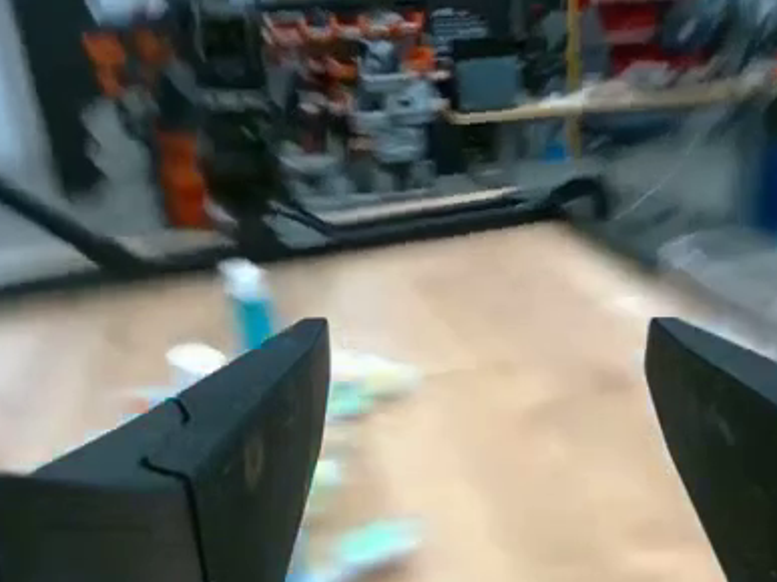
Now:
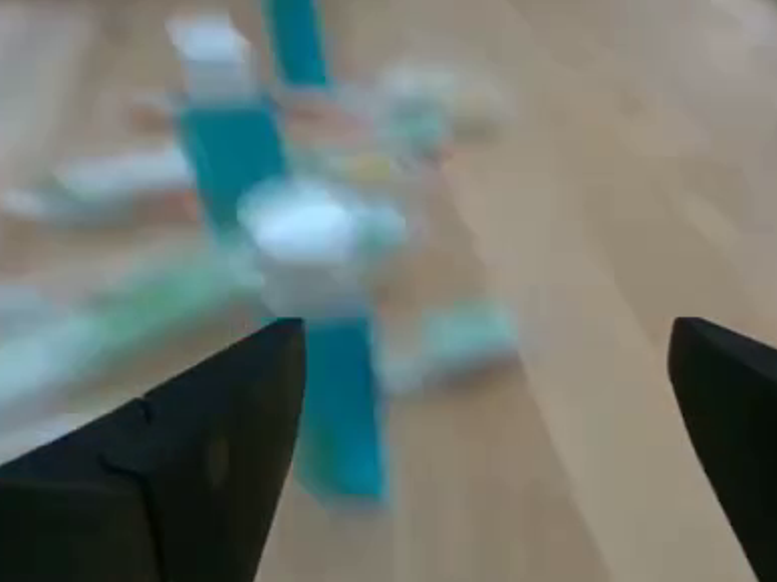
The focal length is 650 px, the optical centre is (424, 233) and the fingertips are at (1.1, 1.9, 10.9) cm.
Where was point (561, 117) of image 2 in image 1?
[454, 383]
